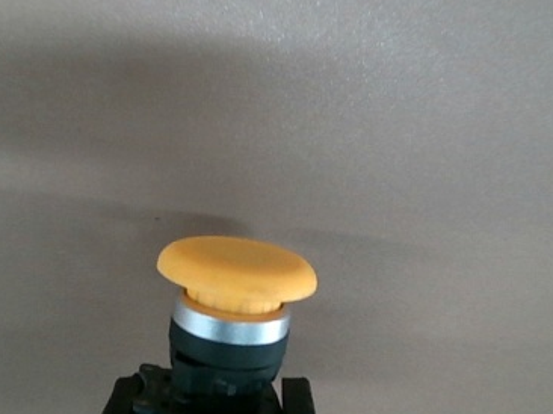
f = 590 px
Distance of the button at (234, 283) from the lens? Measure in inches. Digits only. 5.4
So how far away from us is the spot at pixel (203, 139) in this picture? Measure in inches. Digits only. 7.0
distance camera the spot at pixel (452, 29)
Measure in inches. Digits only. 7.0
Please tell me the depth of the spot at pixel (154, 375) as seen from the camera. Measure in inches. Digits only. 6.0
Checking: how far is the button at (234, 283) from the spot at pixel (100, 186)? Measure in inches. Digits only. 2.6
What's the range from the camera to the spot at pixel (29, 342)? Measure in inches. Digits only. 7.4
